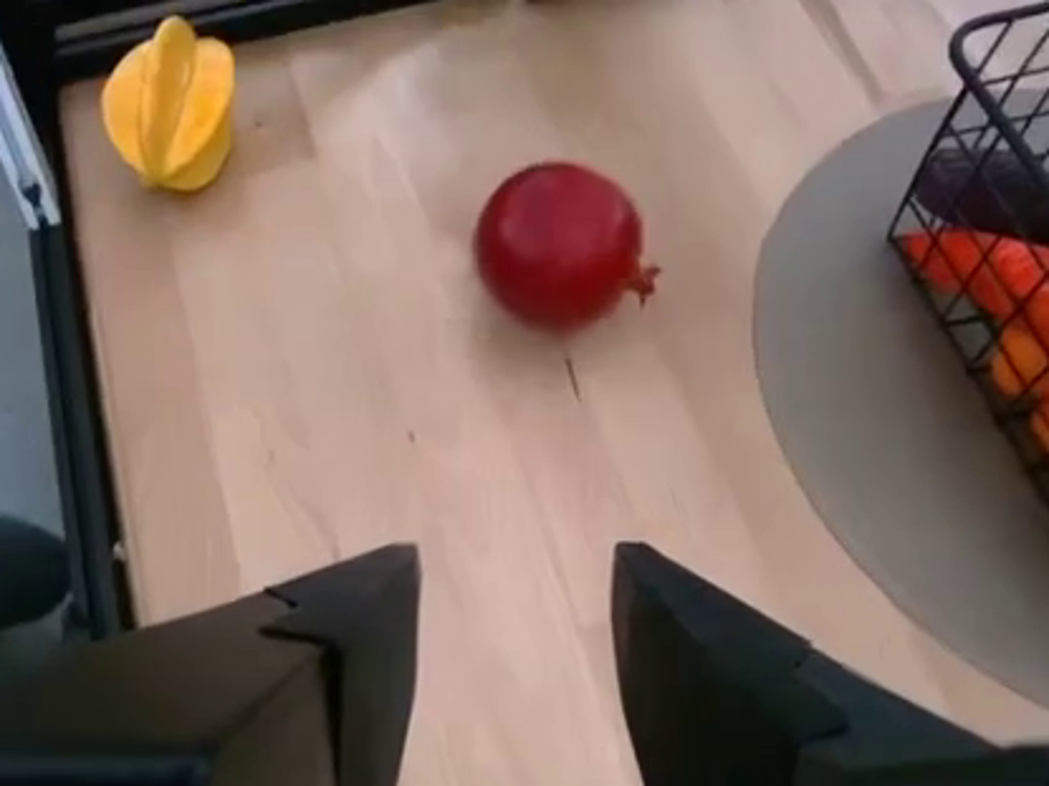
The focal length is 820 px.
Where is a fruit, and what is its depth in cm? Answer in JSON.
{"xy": [557, 238], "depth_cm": 36.3}
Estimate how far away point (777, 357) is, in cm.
42.3
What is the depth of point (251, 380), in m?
0.426
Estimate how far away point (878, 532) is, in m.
0.384
